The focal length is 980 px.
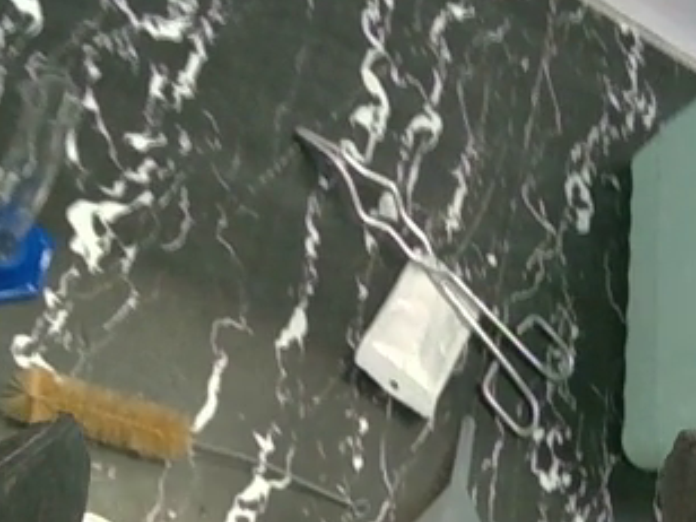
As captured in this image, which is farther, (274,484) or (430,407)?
(430,407)

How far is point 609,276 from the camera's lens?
689 millimetres

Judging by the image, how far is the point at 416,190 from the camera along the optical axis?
638mm

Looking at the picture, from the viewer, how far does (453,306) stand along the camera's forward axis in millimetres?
614

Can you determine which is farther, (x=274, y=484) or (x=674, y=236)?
(x=674, y=236)

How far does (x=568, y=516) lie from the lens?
60.4 centimetres

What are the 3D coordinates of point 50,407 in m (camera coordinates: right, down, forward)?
(-0.143, 0.071, 0.473)

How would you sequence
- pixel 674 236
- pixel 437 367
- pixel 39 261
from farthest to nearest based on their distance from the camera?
pixel 674 236, pixel 437 367, pixel 39 261

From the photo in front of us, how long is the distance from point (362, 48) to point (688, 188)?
9.25 inches

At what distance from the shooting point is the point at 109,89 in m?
0.566

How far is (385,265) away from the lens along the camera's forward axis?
607mm

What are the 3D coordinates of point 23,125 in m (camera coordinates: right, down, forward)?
(-0.173, -0.072, 0.535)

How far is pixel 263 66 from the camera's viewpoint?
2.027 ft

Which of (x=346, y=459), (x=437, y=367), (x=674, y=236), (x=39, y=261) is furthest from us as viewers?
(x=674, y=236)

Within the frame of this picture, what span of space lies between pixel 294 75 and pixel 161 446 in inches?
10.09

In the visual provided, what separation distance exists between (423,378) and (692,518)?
0.457m

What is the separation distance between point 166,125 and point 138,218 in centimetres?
6.2

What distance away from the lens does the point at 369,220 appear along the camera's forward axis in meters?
0.612

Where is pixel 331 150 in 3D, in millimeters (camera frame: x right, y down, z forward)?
(-10, -67, 602)

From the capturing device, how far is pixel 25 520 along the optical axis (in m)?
0.125

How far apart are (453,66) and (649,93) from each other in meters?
0.186

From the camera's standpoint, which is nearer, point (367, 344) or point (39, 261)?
point (39, 261)

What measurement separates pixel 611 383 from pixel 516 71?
0.235 metres
